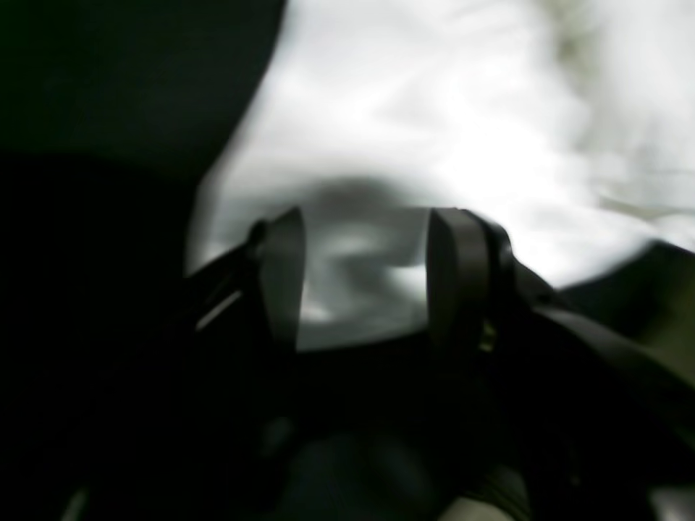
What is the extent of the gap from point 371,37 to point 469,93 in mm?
45

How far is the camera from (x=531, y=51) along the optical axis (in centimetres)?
16.6

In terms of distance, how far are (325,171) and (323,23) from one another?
5.3 centimetres

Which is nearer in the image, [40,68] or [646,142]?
[40,68]

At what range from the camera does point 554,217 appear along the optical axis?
0.552 ft

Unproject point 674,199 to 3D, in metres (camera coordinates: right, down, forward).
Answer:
(0.167, -0.031, 0.188)

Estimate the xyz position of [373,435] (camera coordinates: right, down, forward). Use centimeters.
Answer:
(1.0, 6.5, 14.5)

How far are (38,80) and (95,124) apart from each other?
18 millimetres

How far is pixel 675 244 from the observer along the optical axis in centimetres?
18.8

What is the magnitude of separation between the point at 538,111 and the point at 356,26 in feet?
0.282

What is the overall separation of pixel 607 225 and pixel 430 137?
97mm

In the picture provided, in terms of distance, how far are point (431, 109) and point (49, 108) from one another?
4.92 inches

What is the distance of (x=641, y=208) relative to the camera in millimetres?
182

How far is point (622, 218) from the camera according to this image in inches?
7.01

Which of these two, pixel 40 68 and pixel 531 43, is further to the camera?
pixel 531 43

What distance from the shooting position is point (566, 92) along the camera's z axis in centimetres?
17.1

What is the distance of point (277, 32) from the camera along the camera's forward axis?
0.138m

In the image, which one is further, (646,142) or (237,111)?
(646,142)

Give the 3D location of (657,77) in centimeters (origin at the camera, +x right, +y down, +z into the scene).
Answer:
(15.7, -9.3, 18.8)

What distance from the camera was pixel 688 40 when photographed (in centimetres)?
19.5

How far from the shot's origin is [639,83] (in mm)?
184
